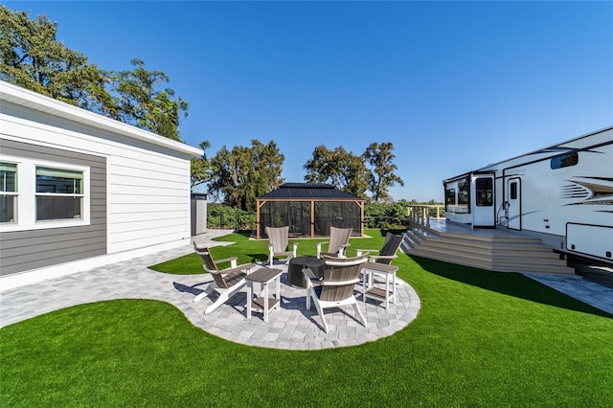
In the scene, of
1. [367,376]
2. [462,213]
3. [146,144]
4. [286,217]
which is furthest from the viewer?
[286,217]

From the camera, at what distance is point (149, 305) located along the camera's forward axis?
3.93 meters

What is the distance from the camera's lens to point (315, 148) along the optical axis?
1102 inches

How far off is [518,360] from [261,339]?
9.56ft

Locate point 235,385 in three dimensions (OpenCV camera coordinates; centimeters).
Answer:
(-66, 169, 218)

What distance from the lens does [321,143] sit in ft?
90.5

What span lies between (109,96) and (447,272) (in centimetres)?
2232

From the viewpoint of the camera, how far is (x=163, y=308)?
3789 mm

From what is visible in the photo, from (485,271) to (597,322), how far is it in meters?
2.74

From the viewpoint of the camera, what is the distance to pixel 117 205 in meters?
6.70

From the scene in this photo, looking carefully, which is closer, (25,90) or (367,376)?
(367,376)

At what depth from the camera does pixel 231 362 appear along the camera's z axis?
8.16ft

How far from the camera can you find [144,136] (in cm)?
728

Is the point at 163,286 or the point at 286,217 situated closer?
the point at 163,286

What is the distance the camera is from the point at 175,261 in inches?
269

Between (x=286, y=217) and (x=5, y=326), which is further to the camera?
(x=286, y=217)

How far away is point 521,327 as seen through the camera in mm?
3295

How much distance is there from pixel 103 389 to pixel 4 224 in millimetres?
4826

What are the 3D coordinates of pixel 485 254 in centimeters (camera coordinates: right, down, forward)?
(510, 144, 669)

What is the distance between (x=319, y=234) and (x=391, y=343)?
9643 millimetres

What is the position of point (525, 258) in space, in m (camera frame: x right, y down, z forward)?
(5.95, 1.47, 6.36)

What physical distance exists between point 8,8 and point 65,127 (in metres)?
17.4

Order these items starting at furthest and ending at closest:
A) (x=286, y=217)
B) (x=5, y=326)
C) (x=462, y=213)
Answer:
(x=286, y=217)
(x=462, y=213)
(x=5, y=326)
